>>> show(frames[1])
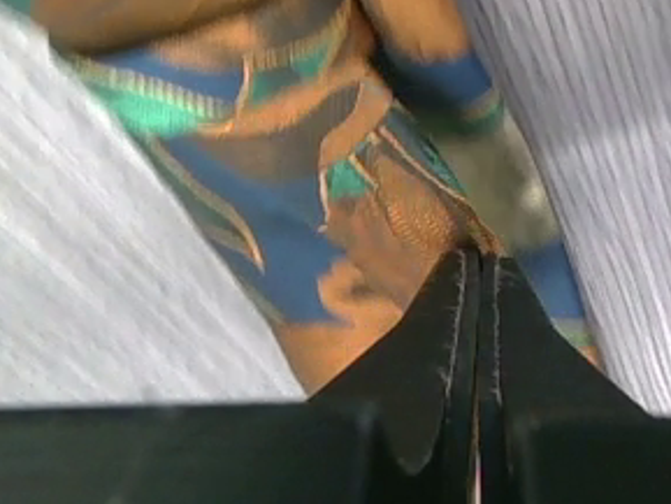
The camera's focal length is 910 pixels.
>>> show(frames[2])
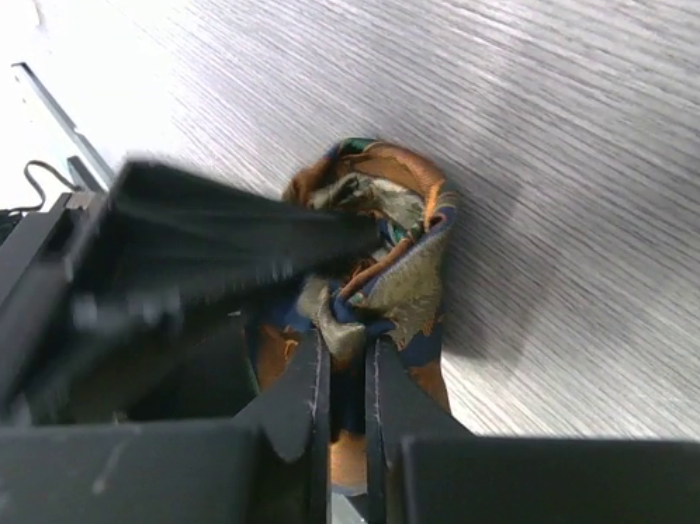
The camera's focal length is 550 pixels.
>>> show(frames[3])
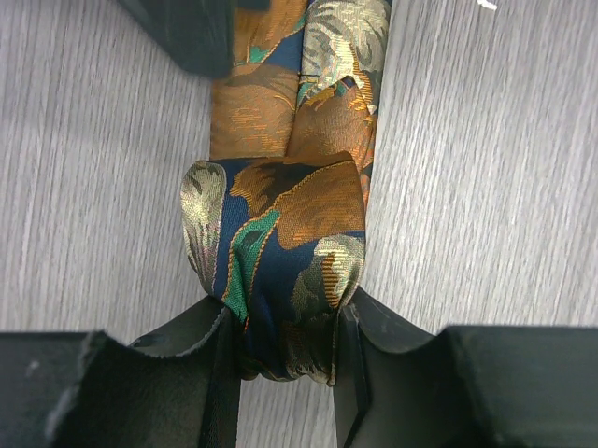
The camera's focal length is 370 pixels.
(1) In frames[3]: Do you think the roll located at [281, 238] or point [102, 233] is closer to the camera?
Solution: the roll located at [281, 238]
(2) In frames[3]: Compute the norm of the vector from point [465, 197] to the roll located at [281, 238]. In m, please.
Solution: 0.102m
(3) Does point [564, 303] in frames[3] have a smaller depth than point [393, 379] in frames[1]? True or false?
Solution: false
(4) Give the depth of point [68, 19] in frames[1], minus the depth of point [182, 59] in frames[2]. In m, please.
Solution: -0.151m
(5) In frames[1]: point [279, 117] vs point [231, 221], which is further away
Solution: point [231, 221]
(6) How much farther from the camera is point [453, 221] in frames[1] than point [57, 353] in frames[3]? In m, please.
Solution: 0.123m
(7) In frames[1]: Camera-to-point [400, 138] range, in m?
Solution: 0.143m
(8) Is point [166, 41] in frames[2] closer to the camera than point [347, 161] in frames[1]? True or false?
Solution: false
